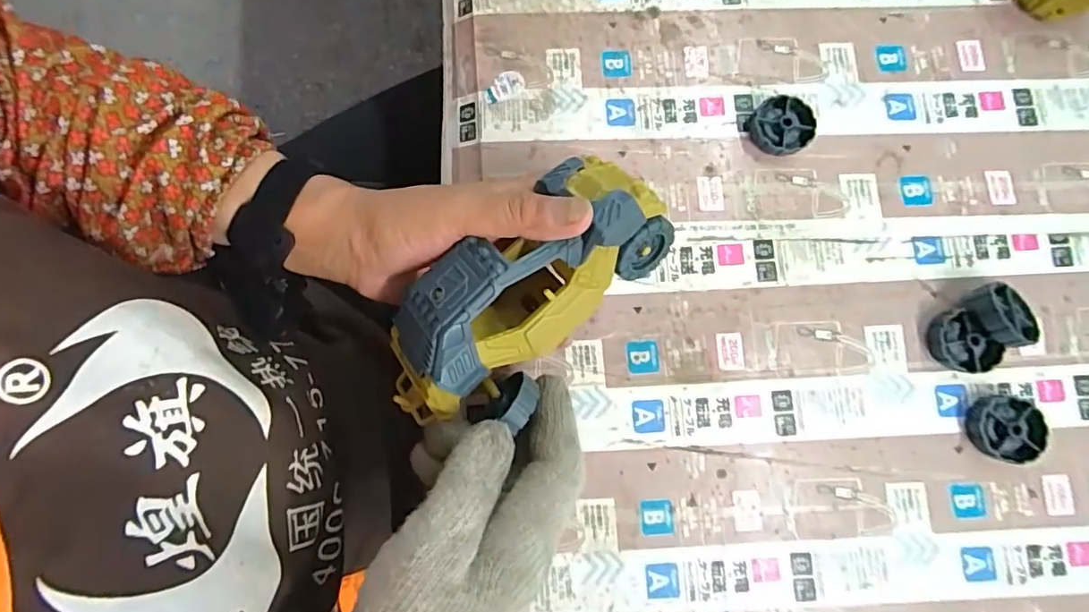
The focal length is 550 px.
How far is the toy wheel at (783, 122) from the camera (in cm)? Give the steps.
Endpoints: (742, 126), (817, 126)
Real span ≈ 5.0 cm
Span in the image = 817 − 742 = 75 px
Depth = focal length × real span / span in the image = 550 × 5.0 / 75 = 36.7 cm
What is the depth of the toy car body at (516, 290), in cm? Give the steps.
Endpoints: (397, 396), (654, 193)
Real span ≈ 17.3 cm
Span in the image = √((654 − 397)² + (396 − 193)²) = 328 px
Depth = focal length × real span / span in the image = 550 × 17.3 / 328 = 29.0 cm
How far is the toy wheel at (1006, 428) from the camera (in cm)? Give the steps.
Endpoints: (962, 430), (1049, 431)
Real span ≈ 5.3 cm
Span in the image = √((1049 − 962)² + (431 − 430)²) = 87 px
Depth = focal length × real span / span in the image = 550 × 5.3 / 87 = 33.5 cm
